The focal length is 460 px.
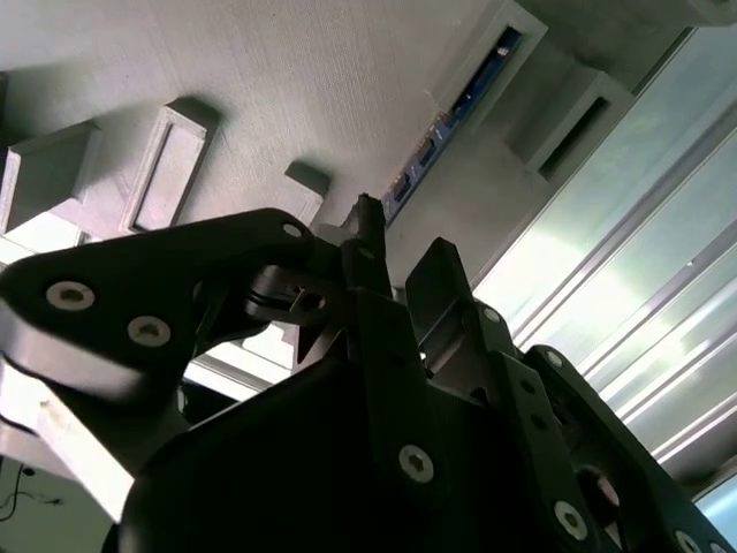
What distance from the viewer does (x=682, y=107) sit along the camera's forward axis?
0.164m

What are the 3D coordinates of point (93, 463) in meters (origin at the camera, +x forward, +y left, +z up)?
(0.065, 0.039, -0.027)

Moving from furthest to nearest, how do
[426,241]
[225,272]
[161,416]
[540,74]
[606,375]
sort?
[606,375] > [426,241] > [540,74] > [225,272] > [161,416]

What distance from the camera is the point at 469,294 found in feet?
0.426

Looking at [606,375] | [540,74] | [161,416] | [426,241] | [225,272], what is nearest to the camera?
[161,416]

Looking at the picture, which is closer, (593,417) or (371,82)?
(593,417)

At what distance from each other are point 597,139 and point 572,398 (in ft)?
0.275

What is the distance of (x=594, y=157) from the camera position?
17.5 centimetres

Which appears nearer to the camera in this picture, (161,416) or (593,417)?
(161,416)

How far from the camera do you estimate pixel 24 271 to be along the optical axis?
2.75 inches

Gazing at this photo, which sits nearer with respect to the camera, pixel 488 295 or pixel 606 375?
pixel 488 295

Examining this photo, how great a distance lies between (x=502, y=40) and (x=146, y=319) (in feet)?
0.397

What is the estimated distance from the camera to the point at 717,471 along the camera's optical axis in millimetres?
257

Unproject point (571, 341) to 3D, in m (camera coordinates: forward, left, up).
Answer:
(0.219, -0.099, -0.033)

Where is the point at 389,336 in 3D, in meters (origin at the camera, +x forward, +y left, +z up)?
(0.091, -0.005, -0.013)

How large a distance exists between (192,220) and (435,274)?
0.356 ft

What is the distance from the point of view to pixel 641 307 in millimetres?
207

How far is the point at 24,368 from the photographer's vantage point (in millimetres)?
66

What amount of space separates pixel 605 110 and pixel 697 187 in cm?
7.1

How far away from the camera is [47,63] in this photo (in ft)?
0.530

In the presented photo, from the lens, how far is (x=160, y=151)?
16.4 centimetres

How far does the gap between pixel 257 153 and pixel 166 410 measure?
124 millimetres

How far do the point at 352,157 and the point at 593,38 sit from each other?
0.299 feet
